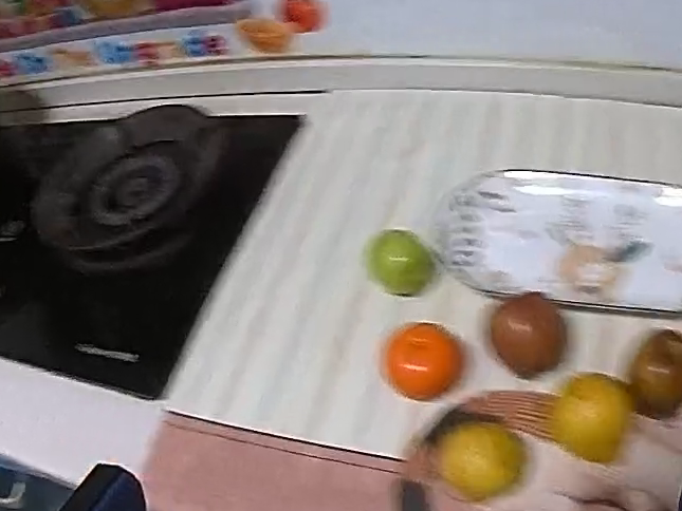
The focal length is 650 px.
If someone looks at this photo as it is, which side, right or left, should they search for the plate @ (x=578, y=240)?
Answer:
right
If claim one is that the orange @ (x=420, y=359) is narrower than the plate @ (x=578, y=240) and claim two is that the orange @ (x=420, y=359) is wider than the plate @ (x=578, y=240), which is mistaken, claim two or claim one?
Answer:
claim two
